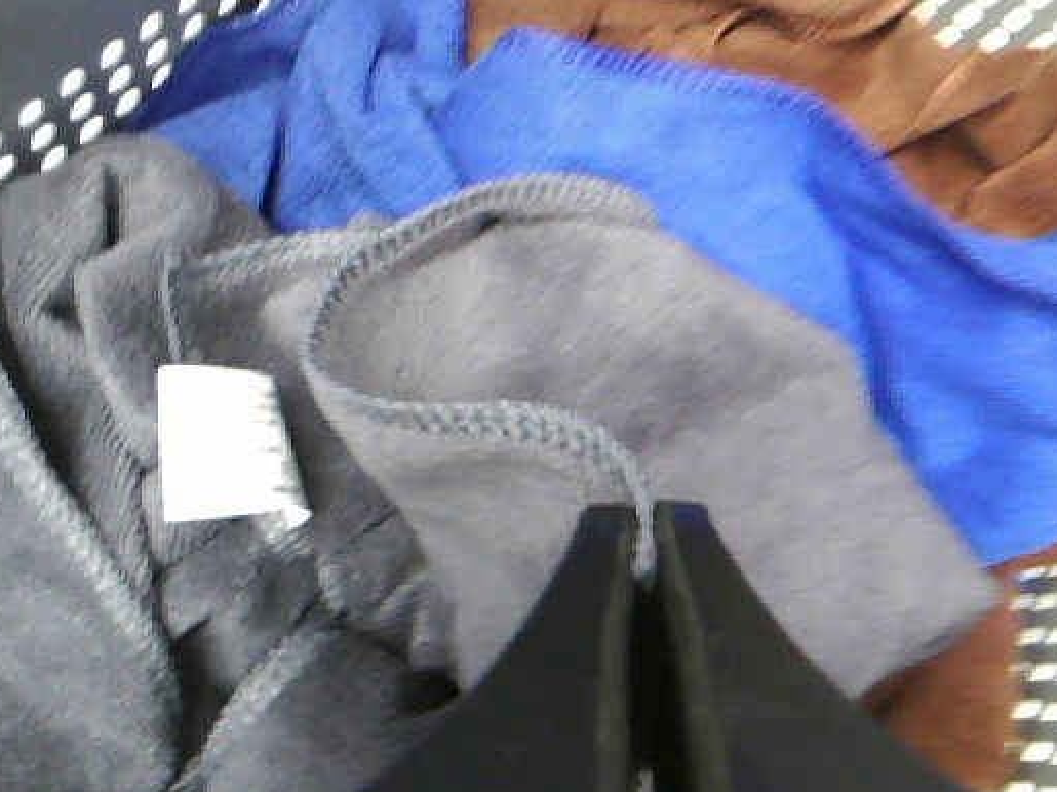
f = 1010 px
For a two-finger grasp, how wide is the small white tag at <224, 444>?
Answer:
About 2.3 centimetres across.
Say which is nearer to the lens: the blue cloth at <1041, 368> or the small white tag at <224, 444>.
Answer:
Should be the small white tag.
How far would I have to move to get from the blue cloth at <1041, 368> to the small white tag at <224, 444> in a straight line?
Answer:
Roughly 19.1 centimetres.
